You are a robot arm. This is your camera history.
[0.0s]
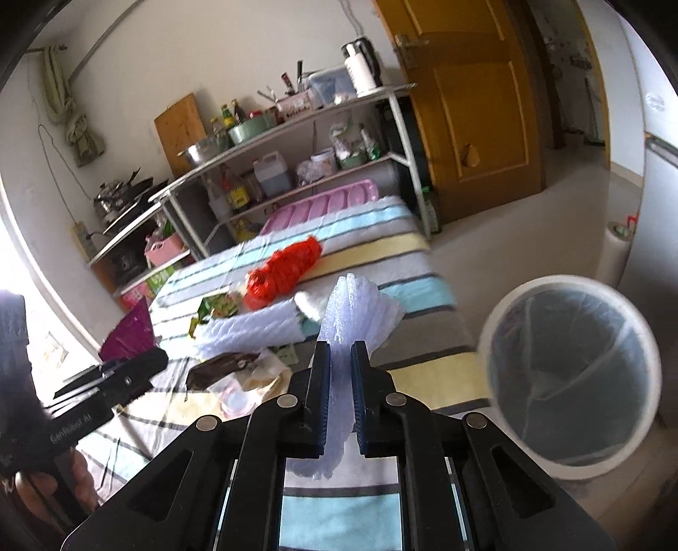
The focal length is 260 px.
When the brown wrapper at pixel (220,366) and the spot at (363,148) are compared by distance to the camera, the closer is the brown wrapper at pixel (220,366).
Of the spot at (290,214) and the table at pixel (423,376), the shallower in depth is the table at pixel (423,376).
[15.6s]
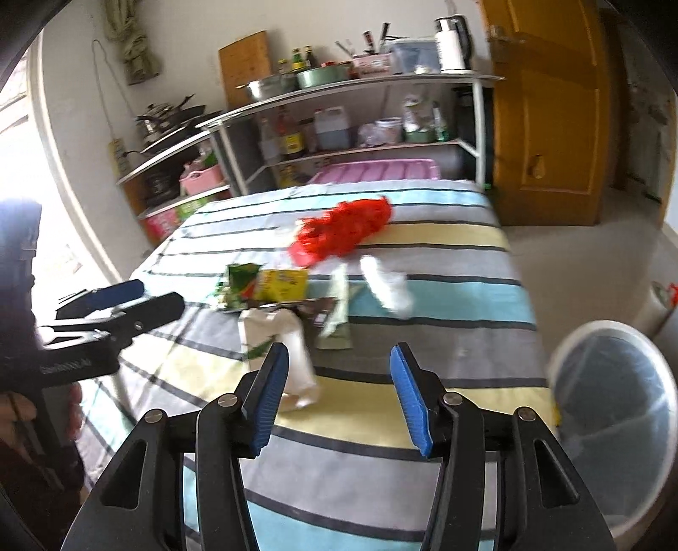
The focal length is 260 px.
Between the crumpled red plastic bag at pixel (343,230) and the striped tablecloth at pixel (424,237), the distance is 94 millimeters.
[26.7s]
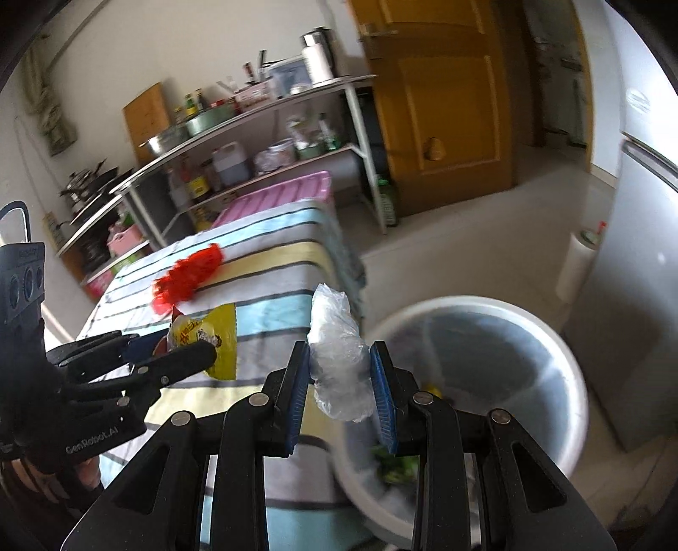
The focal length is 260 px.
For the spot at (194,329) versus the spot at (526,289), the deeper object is the spot at (526,289).
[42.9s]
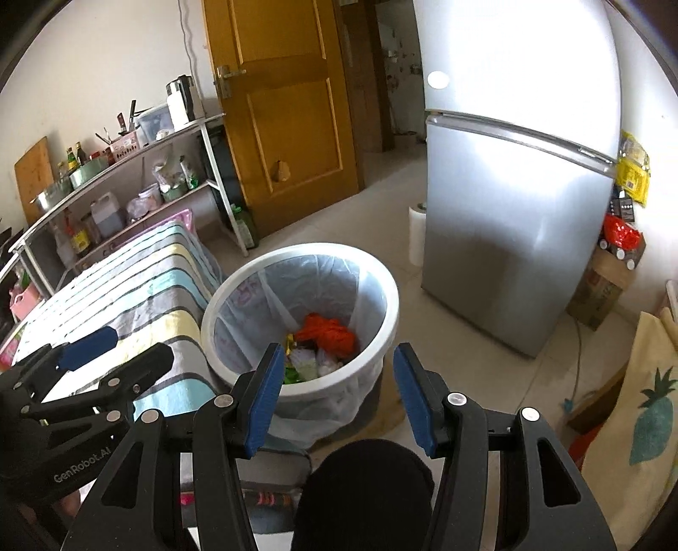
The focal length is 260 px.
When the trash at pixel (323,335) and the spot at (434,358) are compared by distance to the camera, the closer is the trash at pixel (323,335).
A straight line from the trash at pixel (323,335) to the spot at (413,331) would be 496 millimeters long.
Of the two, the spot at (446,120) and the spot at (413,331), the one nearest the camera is the spot at (446,120).
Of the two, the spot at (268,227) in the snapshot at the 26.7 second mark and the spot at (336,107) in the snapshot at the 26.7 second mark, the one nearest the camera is the spot at (268,227) in the snapshot at the 26.7 second mark.
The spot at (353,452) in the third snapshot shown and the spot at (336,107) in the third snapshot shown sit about 1426 millimeters from each other.
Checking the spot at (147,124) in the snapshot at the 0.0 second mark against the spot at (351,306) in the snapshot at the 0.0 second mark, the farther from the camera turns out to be the spot at (147,124) in the snapshot at the 0.0 second mark.
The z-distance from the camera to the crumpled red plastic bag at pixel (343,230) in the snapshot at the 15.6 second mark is 258 millimeters.
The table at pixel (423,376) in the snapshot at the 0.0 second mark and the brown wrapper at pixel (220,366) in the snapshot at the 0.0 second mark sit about 171 millimeters from each other.
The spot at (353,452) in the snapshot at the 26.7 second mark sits 196 millimeters from the camera.
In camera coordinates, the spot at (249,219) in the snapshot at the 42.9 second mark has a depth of 1283 millimeters.
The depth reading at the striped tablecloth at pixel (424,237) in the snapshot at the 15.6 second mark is 280 millimeters.
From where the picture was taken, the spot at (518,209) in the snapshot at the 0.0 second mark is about 1132 millimeters away.
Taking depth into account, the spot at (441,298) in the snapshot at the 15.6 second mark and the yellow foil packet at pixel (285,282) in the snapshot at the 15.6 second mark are 139 millimeters apart.
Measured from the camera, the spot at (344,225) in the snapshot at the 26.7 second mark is 1359 millimeters away.
